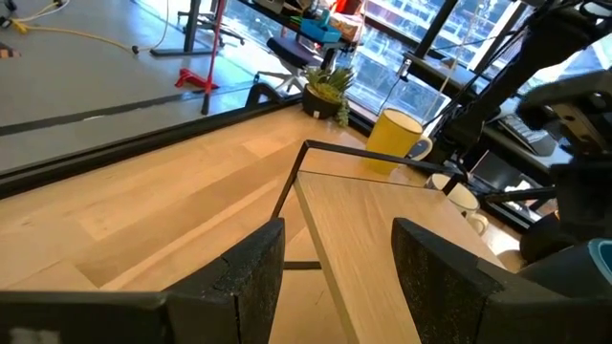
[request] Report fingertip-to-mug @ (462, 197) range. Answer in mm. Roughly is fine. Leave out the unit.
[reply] 444
